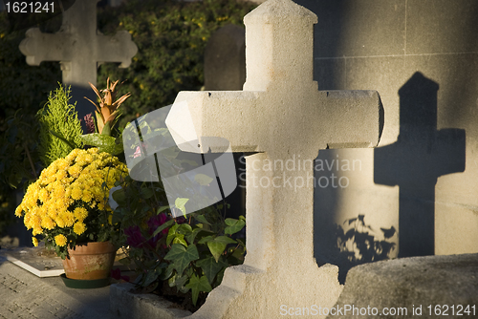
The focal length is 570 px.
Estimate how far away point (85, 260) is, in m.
3.324
